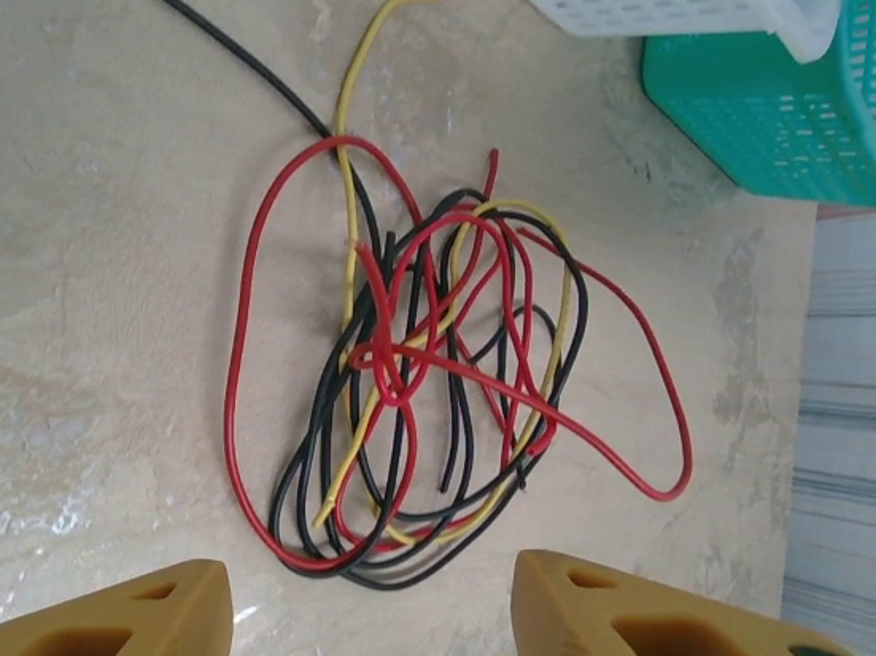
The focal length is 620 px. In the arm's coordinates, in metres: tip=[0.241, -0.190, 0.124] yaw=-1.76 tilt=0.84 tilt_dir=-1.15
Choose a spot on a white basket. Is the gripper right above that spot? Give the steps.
White basket: pixel (792, 8)
Where the gripper would land: (104, 471)
Offset right in the picture ~ 0.200 m
Offset up in the picture ~ 0.157 m
Picture right, in the arm's axes = (cos(yaw), sin(yaw)) = (cos(-1.76), sin(-1.76)) = (-0.188, -0.982)
Picture up, in the arm's axes = (-sin(yaw), cos(yaw)) = (0.982, -0.188)
Move = offset right * picture right + offset up * picture up = 0.200 * (-0.188, -0.982) + 0.157 * (0.982, -0.188) = (0.117, -0.226) m
Goal = tip + move = (0.241, -0.190) + (0.117, -0.226) = (0.358, -0.416) m
Length of the move = sqrt(0.117**2 + (-0.226)**2) = 0.254 m
Lined up (within 0.02 m)? 0.254 >= 0.02, so no
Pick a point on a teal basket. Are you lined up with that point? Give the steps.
Teal basket: pixel (786, 127)
Where the gripper would land: (104, 471)
Offset right in the picture ~ 0.339 m
Offset up in the picture ~ 0.158 m
Picture right, in the arm's axes = (cos(yaw), sin(yaw)) = (cos(-1.76), sin(-1.76)) = (-0.188, -0.982)
Picture up, in the arm's axes = (-sin(yaw), cos(yaw)) = (0.982, -0.188)
Move = offset right * picture right + offset up * picture up = 0.339 * (-0.188, -0.982) + 0.158 * (0.982, -0.188) = (0.091, -0.363) m
Goal = tip + move = (0.241, -0.190) + (0.091, -0.363) = (0.332, -0.553) m
Length of the move = sqrt(0.091**2 + (-0.363)**2) = 0.374 m
Lined up (within 0.02 m)? 0.374 >= 0.02, so no
